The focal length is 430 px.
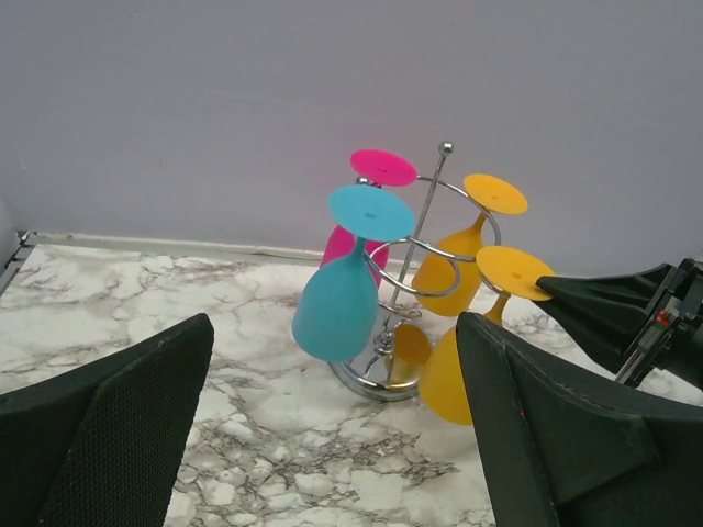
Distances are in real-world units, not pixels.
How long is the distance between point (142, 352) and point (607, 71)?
67.3 centimetres

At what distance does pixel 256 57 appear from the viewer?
0.51m

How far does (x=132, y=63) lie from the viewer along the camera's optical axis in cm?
49.9

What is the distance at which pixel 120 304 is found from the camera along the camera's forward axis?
556mm

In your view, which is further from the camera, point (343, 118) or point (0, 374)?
point (343, 118)

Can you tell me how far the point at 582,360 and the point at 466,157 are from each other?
1.176 ft

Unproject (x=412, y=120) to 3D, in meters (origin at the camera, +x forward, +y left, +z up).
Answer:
(0.587, -0.078, 0.204)

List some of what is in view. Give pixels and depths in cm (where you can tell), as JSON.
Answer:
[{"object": "teal glass", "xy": [335, 307]}, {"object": "rack", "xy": [374, 380], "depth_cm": 53.1}]

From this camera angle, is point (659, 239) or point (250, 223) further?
point (659, 239)

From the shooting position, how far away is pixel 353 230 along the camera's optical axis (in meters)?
0.34

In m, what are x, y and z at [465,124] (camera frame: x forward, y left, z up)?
(0.600, -0.153, 0.202)

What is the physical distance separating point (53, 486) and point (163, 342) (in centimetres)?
4.6

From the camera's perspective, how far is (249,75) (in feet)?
1.72

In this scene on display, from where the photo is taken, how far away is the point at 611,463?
2.44 inches

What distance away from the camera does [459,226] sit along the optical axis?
72.5 cm

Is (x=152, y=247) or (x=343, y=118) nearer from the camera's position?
(x=343, y=118)

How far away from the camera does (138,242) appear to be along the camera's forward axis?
2.127ft

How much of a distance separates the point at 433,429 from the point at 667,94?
56.7 centimetres
